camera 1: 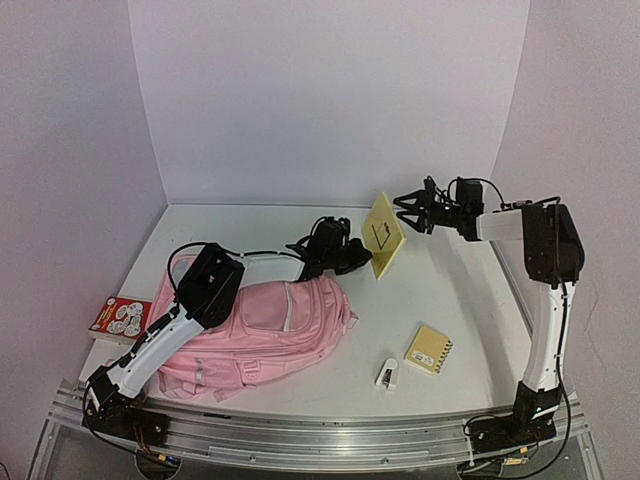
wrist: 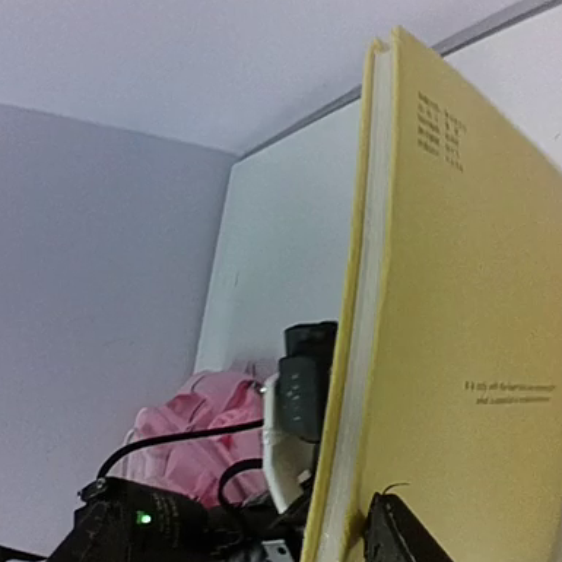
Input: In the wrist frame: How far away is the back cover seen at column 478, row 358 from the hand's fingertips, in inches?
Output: 3
